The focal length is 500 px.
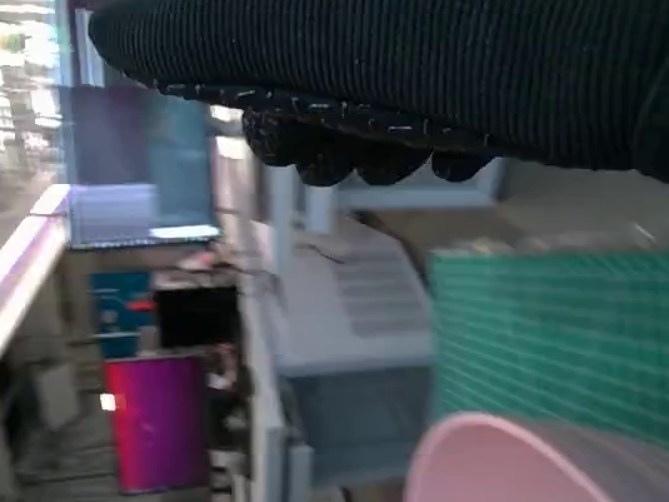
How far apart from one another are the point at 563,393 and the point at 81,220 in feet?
2.965

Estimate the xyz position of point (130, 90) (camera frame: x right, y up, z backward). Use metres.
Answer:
(-0.391, 0.307, -0.943)

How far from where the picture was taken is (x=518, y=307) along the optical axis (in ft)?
1.272

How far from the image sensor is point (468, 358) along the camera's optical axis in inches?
18.41

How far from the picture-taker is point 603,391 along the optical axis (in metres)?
0.311

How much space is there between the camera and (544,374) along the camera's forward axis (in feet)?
1.188

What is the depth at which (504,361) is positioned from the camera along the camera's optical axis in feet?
1.338

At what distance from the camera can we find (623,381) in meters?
0.295

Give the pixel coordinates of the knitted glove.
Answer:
(450, 46)

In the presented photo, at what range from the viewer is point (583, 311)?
32.1cm

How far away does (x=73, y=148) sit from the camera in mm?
933

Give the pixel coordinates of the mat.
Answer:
(588,334)

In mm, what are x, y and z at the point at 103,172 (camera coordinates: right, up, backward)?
(-442, 151, -945)
